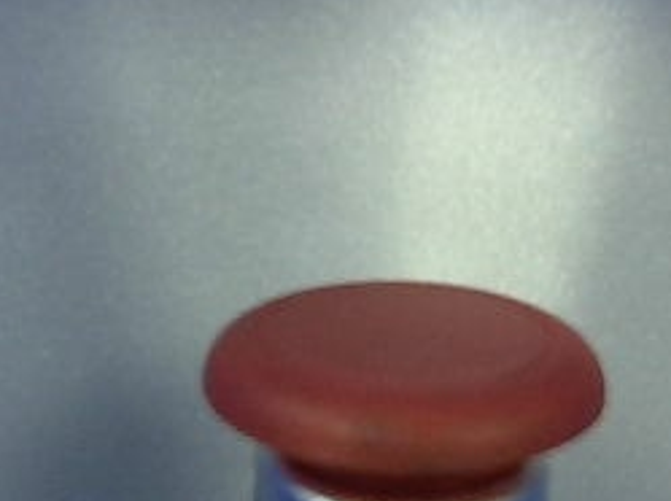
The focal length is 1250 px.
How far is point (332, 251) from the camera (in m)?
0.163
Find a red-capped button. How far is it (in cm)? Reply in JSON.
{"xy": [397, 389], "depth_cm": 12.8}
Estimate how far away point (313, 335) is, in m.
0.138
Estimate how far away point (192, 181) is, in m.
0.160
